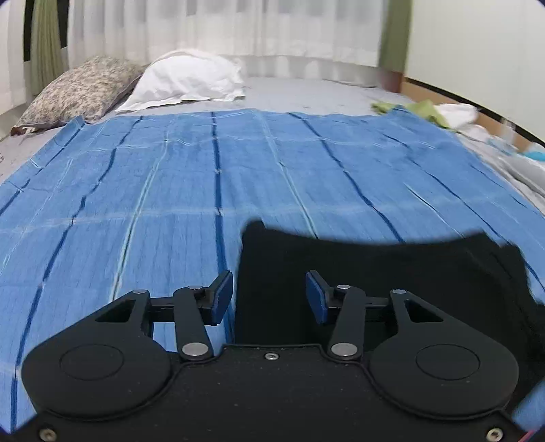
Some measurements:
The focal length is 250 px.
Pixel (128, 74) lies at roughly 90.9 cm from the camera.
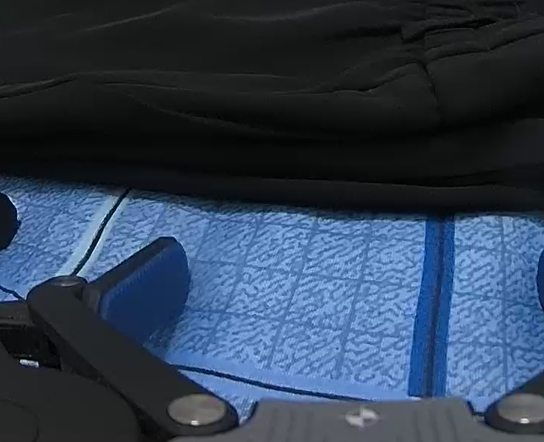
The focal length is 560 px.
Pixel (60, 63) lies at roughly 22.5 cm from the camera.
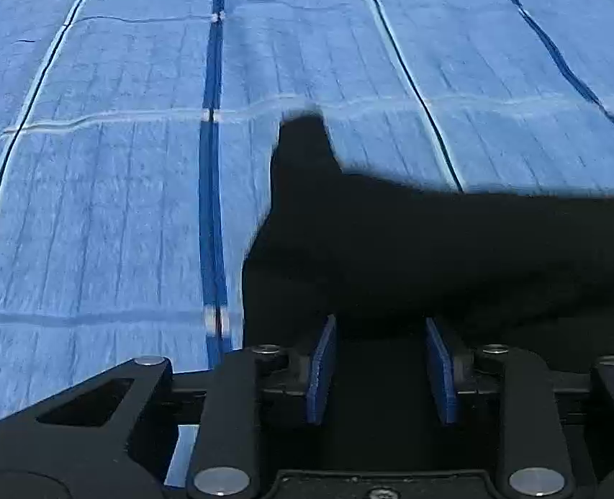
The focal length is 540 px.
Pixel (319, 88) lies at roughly 25.7 cm from the camera.
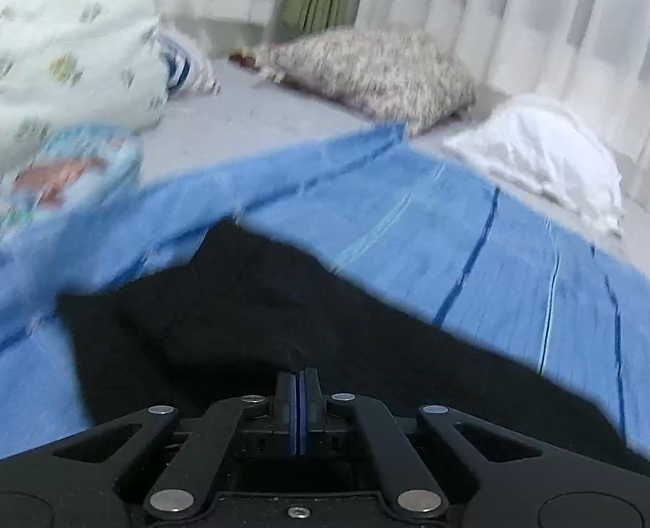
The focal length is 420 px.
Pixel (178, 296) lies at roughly 26.0 cm from the camera.
